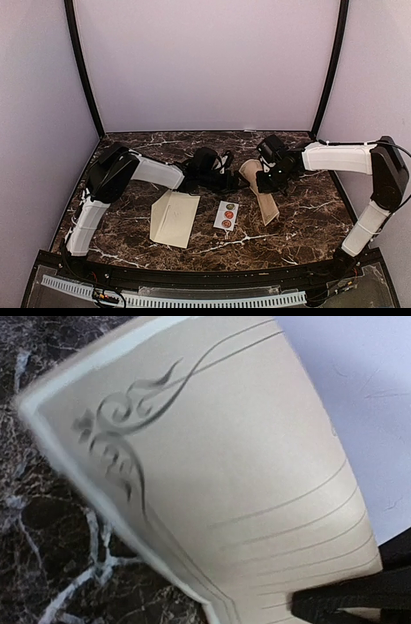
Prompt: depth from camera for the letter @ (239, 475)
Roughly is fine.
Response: 9 centimetres

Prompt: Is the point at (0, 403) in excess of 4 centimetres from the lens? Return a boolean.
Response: true

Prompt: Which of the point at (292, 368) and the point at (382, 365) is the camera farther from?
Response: the point at (382, 365)

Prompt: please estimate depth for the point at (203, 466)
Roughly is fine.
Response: 9 centimetres

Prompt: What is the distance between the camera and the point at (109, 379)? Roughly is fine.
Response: 8 centimetres

